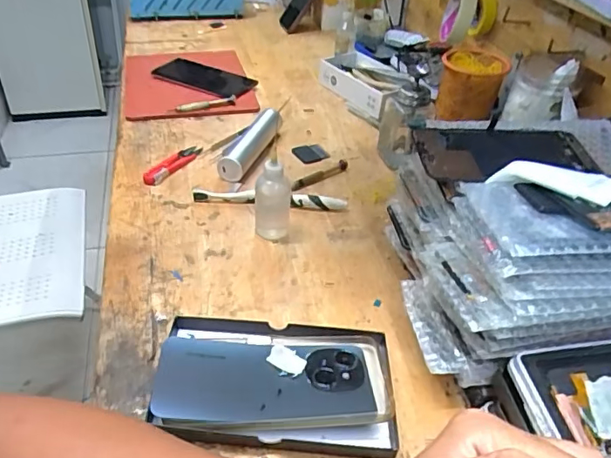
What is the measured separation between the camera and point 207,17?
3.374ft

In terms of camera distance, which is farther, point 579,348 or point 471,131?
point 471,131

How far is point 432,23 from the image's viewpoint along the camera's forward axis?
95.5cm

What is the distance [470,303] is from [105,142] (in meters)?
1.72

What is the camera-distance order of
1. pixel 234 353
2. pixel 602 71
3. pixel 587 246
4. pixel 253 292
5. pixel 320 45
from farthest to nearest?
pixel 320 45, pixel 602 71, pixel 253 292, pixel 234 353, pixel 587 246

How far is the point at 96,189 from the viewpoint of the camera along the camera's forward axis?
1.63 metres

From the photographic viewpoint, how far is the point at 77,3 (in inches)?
81.53

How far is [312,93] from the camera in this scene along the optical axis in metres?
0.84

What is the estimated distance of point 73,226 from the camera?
0.92 metres

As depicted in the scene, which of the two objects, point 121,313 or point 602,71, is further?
point 602,71

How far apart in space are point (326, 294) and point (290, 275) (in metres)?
0.04

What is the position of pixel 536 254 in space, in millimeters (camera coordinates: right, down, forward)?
(144, 16, 334)

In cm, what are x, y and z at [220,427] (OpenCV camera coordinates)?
(-5.9, 13.8, 35.3)

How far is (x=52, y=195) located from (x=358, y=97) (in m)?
0.62

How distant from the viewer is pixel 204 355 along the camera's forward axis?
0.41 metres

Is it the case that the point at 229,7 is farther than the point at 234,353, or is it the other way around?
the point at 229,7

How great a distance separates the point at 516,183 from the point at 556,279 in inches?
3.08

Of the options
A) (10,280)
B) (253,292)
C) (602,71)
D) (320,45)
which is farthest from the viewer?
(320,45)

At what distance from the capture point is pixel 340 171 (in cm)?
64.6

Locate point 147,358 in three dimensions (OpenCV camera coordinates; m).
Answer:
(-0.130, 0.107, 0.414)

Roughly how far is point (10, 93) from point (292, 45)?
6.101ft

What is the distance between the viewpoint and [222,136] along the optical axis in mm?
693

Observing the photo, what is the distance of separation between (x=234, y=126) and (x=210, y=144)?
62 mm
